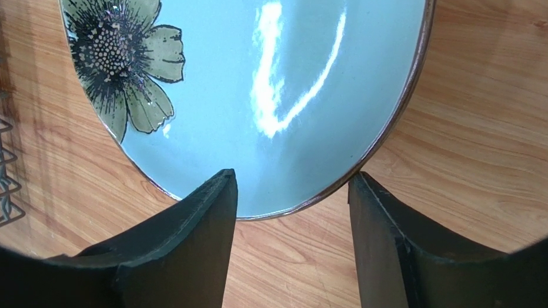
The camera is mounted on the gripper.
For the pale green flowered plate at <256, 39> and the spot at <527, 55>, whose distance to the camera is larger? The pale green flowered plate at <256, 39>.
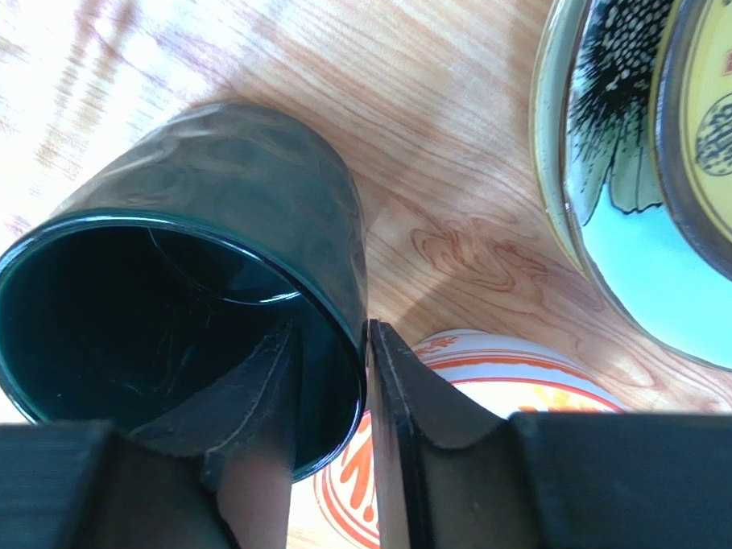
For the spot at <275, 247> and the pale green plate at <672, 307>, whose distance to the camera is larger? The pale green plate at <672, 307>.
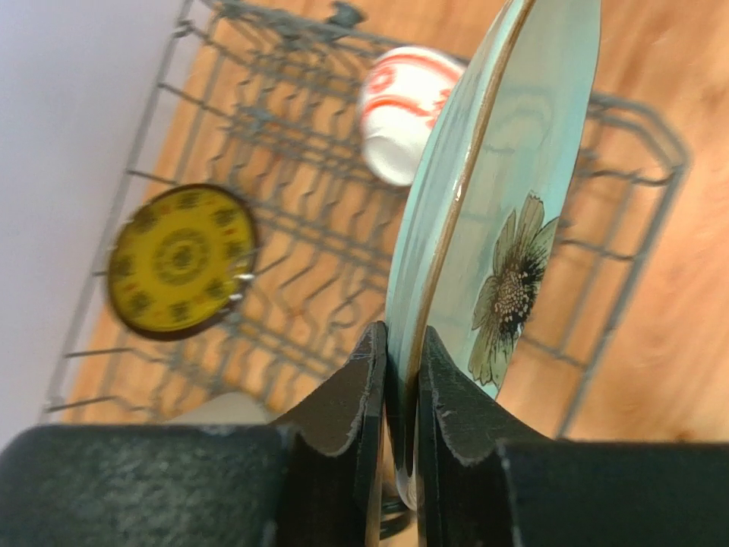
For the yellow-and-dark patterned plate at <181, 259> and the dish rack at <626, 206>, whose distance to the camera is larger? The yellow-and-dark patterned plate.
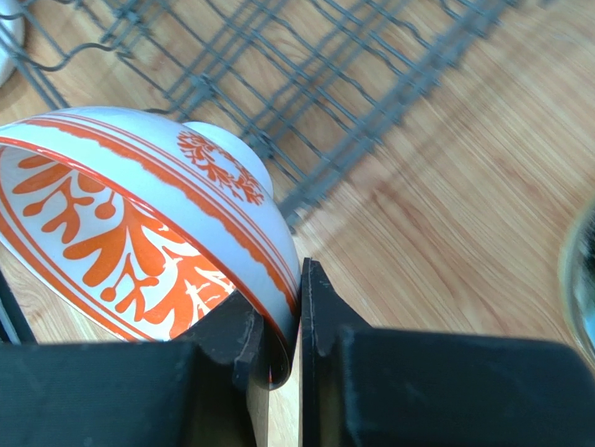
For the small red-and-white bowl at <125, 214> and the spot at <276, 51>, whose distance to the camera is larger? The spot at <276, 51>.
